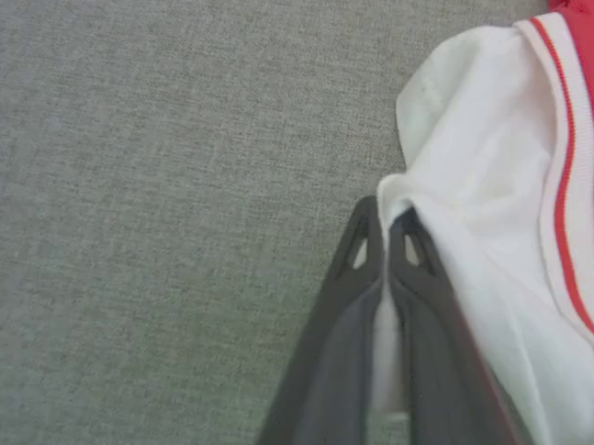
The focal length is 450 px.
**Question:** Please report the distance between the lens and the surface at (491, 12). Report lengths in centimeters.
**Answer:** 15.6 cm, roughly.

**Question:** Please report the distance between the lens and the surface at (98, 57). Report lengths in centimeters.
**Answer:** 16.1 cm, roughly.

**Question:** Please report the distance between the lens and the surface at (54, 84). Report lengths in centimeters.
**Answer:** 15.9 cm, roughly.

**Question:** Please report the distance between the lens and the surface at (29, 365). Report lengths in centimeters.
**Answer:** 13.6 cm, roughly.

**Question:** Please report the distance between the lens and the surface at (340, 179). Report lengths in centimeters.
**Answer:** 14.1 cm, roughly.

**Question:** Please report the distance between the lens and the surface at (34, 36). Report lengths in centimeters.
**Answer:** 16.6 cm, roughly.

